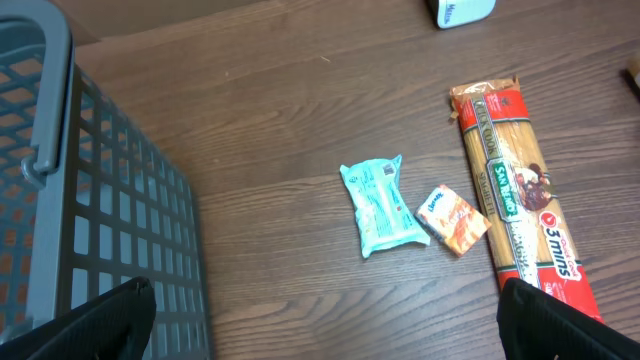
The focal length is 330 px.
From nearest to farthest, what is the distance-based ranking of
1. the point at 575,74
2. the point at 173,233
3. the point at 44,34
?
the point at 44,34 → the point at 173,233 → the point at 575,74

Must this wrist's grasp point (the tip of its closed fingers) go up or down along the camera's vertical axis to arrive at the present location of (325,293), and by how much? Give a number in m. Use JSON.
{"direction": "down", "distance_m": 0.107}

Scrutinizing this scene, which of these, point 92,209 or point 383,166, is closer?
point 92,209

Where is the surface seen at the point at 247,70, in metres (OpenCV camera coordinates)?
(-0.127, -0.189, 0.557)

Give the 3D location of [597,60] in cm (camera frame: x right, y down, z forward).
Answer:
(39.5, -17.2, 46.0)

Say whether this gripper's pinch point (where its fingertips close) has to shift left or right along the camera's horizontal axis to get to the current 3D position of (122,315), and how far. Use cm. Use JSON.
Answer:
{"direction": "left", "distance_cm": 4.7}

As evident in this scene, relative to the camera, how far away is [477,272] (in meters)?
0.385

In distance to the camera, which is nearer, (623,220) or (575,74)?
(623,220)

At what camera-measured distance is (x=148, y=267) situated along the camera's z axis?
0.926ft

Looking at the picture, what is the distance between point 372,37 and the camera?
540 millimetres

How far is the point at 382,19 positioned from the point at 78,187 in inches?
20.00

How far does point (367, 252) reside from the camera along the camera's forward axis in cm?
39.3

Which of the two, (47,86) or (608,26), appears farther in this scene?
(608,26)

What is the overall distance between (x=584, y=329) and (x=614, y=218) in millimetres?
436

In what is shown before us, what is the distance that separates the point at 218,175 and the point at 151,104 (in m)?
0.203

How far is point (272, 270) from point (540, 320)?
14.90 inches

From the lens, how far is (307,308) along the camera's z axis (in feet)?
1.315

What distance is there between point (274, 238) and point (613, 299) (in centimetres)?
39.8

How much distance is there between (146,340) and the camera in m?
0.088

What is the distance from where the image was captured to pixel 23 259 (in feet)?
1.385

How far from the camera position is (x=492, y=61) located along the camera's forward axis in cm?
48.7

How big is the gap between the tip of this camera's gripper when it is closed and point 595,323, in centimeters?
6.4

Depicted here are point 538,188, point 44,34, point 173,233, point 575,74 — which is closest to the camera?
point 44,34

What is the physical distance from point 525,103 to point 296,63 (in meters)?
0.353

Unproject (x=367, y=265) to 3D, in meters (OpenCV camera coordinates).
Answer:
(0.058, 0.107, 0.408)

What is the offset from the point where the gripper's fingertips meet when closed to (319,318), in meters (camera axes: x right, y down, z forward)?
(-0.001, 0.134, 0.299)

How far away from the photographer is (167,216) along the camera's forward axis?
34.4cm
